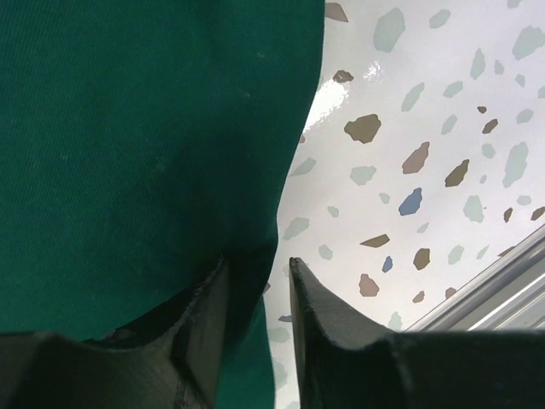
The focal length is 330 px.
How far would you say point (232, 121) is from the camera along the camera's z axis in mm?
145

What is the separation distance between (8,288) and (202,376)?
10.8 cm

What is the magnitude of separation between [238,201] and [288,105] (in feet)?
0.163

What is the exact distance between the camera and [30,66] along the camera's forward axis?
11.8 cm

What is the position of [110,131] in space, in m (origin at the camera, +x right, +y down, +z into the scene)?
(-0.068, -0.030, 0.133)

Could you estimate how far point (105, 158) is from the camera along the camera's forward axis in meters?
0.135

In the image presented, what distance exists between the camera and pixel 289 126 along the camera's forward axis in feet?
0.505

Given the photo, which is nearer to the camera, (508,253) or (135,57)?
(135,57)

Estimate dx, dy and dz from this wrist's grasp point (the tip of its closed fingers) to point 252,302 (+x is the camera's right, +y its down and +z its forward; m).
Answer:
(-0.005, 0.025, 0.026)

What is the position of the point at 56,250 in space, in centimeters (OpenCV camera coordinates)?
(-9.6, 1.9, 14.2)

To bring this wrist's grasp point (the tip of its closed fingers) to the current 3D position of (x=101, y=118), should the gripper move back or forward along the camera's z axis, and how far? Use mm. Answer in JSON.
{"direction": "back", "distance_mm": 18}

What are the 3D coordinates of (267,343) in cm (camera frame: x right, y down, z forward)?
(-0.6, 8.1, 19.7)

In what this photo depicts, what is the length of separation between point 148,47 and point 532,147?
0.722ft

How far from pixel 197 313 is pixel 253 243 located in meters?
0.080

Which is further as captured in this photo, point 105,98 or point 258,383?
point 258,383

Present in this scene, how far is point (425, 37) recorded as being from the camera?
163 millimetres

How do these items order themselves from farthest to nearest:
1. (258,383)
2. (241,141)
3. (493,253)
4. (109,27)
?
(493,253), (258,383), (241,141), (109,27)

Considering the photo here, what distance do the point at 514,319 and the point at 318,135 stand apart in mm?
222

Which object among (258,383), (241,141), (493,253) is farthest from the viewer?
(493,253)

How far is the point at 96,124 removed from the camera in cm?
13.0

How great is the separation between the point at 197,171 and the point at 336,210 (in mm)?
81

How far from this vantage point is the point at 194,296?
9.8cm

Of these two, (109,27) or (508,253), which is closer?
(109,27)

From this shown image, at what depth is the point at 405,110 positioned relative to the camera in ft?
0.572

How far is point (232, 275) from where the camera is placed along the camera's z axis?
0.167m

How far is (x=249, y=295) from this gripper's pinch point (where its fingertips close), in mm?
33

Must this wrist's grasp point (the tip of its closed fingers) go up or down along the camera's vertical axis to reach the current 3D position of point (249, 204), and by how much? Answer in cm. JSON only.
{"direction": "up", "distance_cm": 2.6}
